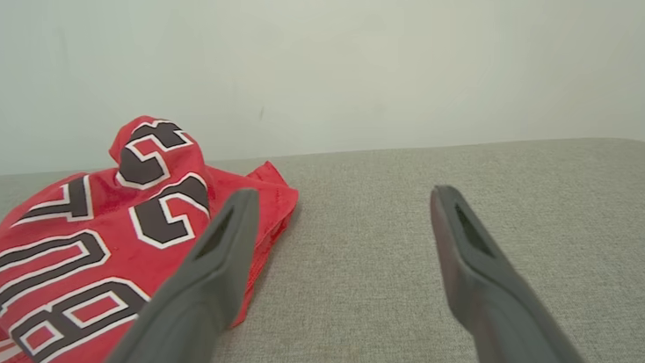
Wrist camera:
Give an estimate of the distance between pixel (611, 78) and pixel (153, 253). (in inches) Number only.
25.4
Looking at this photo, is pixel (47, 21) farther from the camera than pixel (291, 194)? Reply YES or NO.
YES
I need to know which is nearer the camera, pixel (583, 109) or pixel (377, 326).
pixel (377, 326)
